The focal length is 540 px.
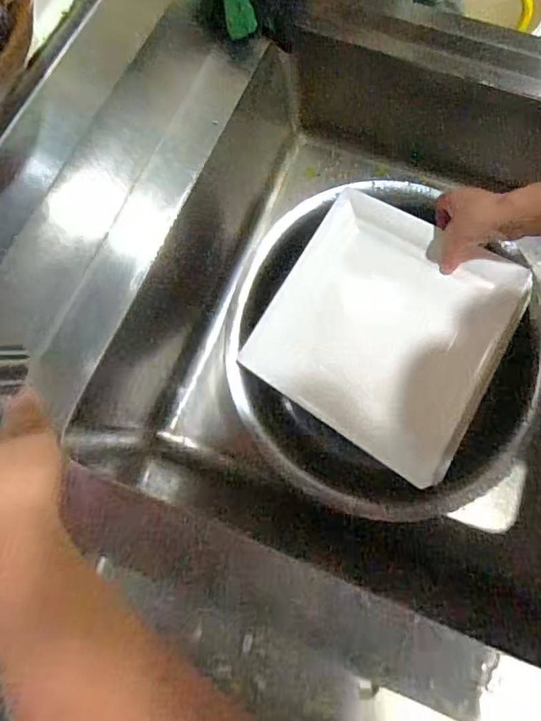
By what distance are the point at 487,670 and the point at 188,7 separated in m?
0.667

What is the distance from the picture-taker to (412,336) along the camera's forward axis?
23.13 inches

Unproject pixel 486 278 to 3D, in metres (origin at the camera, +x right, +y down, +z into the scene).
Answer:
(0.234, -0.089, 0.552)

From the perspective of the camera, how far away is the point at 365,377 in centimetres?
59.7

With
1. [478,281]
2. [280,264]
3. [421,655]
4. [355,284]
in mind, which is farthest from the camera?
[280,264]

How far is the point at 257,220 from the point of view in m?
0.785

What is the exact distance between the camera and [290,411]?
671 millimetres

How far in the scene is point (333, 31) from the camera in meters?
0.554

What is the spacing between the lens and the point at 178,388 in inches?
30.32

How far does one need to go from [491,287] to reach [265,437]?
0.299 metres

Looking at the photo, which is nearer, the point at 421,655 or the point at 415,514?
the point at 421,655

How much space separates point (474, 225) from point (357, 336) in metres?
0.184

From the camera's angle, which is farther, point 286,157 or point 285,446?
point 286,157

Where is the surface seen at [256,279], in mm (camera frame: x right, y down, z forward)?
(-16, -110, 694)

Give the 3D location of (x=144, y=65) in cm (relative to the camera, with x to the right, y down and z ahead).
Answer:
(-14.1, -32.2, 54.5)

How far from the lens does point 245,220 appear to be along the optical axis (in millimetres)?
790

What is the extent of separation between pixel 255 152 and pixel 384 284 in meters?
0.312

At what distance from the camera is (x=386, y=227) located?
61.0 cm

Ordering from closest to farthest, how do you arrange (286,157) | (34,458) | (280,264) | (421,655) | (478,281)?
(34,458)
(421,655)
(478,281)
(280,264)
(286,157)

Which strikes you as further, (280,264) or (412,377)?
(280,264)

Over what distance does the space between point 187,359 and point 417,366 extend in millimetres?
327

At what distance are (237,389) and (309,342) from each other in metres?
0.103

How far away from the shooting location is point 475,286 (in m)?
0.559
